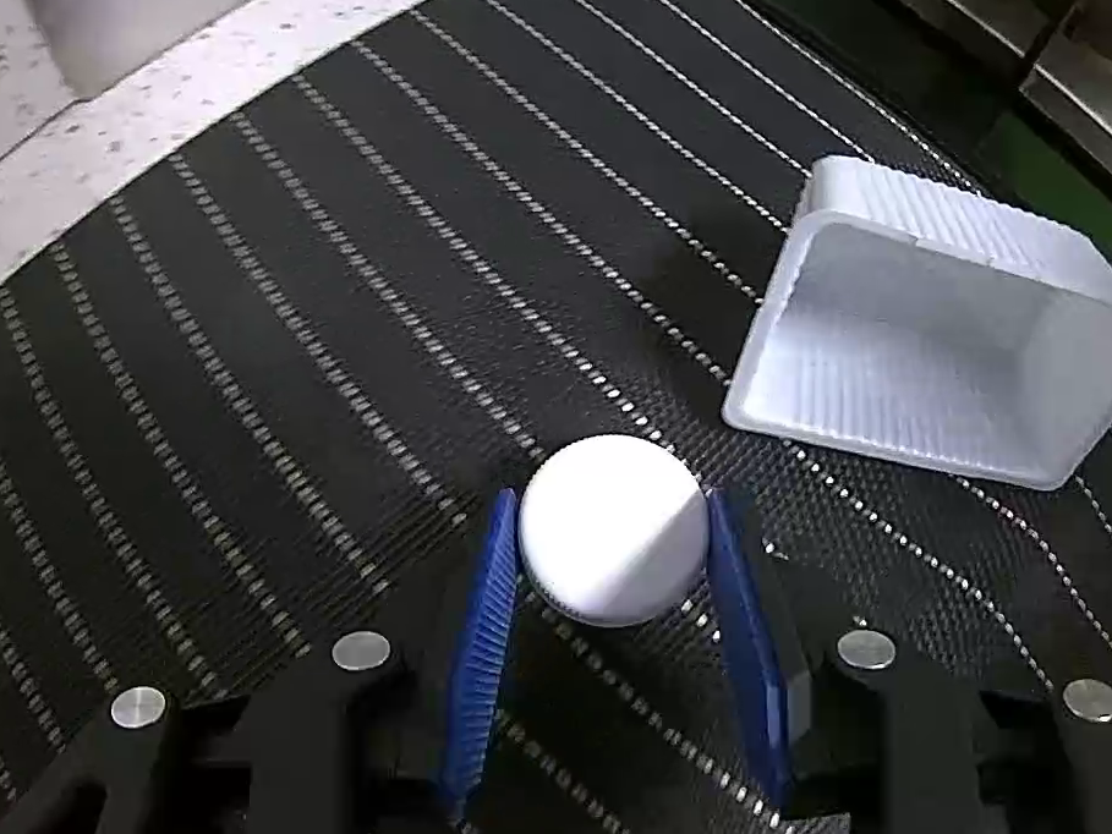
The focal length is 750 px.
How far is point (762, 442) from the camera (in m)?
0.15
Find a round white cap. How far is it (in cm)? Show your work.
Position in the image: (613, 531)
Endpoints: (612, 435), (612, 625)
Size in the image = 625 − 435 = 190 px
Actual size ≈ 3.1 cm
Depth = focal length × actual size ÷ size in the image = 750 × 3.1 ÷ 190 = 12.2 cm
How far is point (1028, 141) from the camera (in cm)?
20.4
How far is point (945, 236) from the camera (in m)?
0.12
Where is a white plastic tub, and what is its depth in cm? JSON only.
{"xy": [932, 327], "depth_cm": 16.1}
